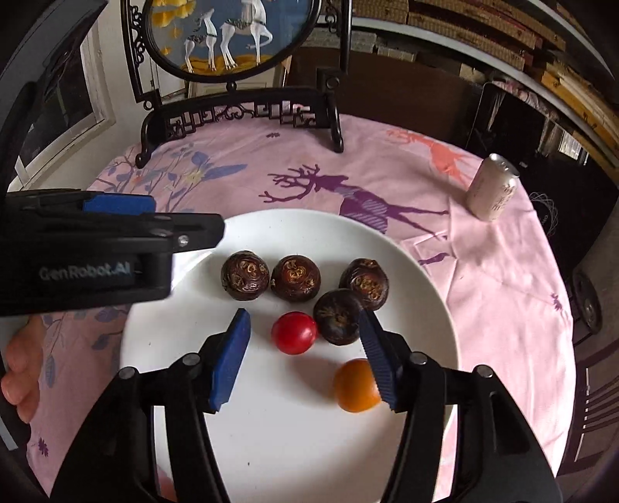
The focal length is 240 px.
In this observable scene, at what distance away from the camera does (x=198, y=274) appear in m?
0.20

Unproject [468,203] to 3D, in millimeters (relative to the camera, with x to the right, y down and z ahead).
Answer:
(242, -73, 290)

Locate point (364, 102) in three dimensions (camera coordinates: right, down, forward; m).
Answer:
(0.249, -0.645, 0.856)

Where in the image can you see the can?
(493, 188)

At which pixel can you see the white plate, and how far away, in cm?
(294,437), 12.8 cm

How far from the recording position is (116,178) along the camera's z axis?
1.103ft

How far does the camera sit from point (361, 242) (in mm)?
208

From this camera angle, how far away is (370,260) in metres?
0.20

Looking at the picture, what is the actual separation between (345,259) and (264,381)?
0.402 ft

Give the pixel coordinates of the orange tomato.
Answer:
[356,385]

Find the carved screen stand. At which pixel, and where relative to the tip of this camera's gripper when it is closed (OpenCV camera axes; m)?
(248, 112), offset (-0.107, -0.293, 0.244)

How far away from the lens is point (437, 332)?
0.15 m

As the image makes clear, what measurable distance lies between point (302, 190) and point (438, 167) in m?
0.26

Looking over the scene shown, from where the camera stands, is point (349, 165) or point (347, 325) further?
point (349, 165)

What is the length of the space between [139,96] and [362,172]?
0.45m

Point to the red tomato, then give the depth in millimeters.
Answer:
[294, 333], 148 millimeters

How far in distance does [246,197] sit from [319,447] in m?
0.27

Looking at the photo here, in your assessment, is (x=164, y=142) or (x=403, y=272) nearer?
(x=403, y=272)

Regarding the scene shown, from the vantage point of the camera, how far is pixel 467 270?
0.21m

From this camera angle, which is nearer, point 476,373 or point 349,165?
point 476,373

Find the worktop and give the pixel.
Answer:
[503, 290]

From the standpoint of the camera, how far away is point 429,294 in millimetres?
172

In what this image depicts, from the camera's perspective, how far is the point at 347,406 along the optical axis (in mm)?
129
